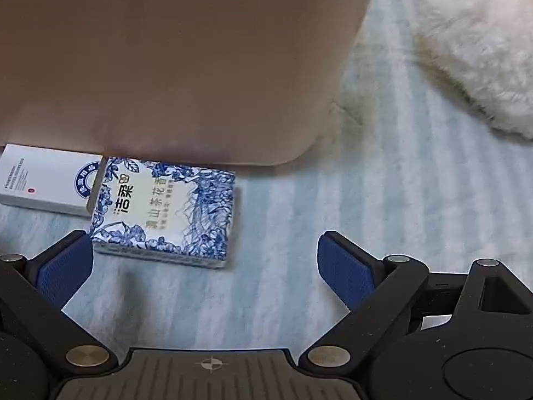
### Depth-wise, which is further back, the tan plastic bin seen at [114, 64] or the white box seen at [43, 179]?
white box

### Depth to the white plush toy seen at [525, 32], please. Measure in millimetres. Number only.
187

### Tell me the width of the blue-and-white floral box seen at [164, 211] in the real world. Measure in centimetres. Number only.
6

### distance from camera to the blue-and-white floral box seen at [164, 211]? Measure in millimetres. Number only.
177

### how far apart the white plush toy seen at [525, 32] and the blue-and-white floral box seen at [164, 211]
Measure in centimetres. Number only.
23

